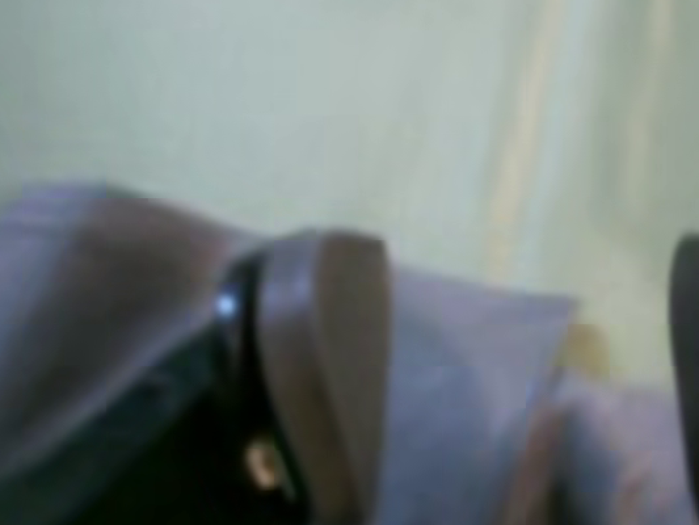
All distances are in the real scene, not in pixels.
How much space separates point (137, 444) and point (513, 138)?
0.166m

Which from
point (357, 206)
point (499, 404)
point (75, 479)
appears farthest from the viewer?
point (357, 206)

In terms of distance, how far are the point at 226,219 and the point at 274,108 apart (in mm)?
38

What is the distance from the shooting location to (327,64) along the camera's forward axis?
0.239m

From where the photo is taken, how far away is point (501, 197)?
0.210m

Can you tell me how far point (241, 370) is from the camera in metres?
0.088

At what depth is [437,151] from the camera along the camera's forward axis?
22.0cm

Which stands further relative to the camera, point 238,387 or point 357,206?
point 357,206

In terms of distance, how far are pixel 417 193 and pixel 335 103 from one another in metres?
0.041

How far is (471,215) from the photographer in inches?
8.27

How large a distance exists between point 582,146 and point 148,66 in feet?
0.450

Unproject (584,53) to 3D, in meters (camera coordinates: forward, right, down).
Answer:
(0.222, 0.073, -0.066)

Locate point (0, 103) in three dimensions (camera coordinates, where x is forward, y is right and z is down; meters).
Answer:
(0.257, -0.102, -0.047)

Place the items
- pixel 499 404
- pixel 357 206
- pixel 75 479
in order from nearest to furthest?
pixel 75 479 → pixel 499 404 → pixel 357 206

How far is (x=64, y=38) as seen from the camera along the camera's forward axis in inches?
10.28

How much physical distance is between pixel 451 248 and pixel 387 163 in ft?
0.111

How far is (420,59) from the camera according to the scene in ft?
0.765

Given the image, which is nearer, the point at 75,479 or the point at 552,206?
the point at 75,479

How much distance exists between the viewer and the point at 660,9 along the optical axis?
22.1 centimetres

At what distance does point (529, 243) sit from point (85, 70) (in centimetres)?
14.9

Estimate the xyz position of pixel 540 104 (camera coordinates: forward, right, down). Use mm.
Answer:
(218, 58, -49)

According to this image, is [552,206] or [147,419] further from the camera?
[552,206]

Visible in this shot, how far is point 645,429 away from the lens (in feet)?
0.541
